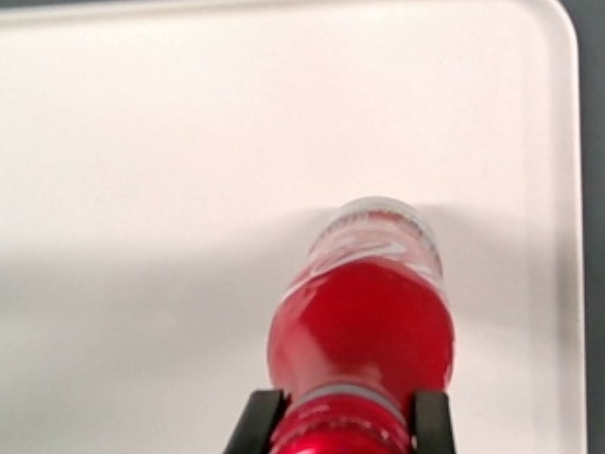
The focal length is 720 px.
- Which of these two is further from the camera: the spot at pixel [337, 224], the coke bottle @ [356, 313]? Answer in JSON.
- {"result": "spot at pixel [337, 224]"}
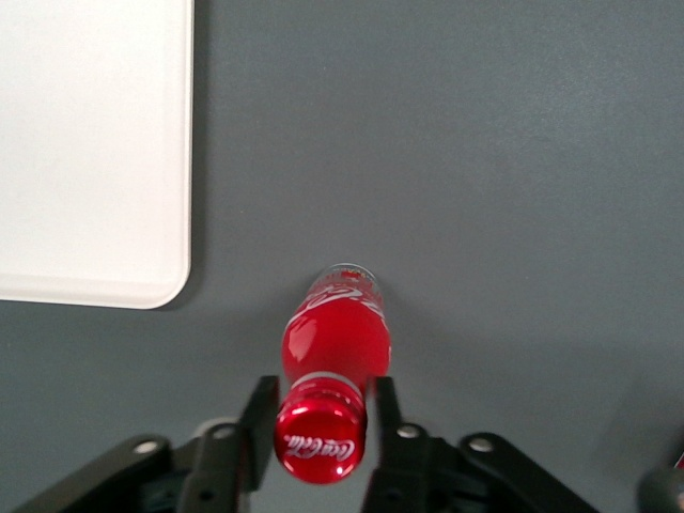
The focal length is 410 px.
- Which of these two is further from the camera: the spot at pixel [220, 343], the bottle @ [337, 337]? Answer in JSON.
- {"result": "spot at pixel [220, 343]"}
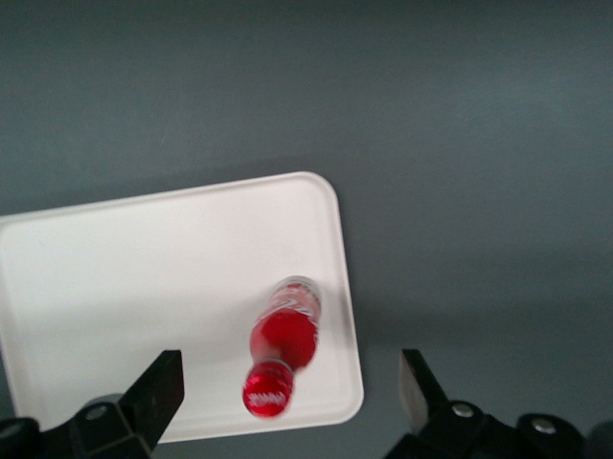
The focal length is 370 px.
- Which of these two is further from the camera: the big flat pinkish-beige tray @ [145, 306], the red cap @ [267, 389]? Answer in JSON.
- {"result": "big flat pinkish-beige tray"}
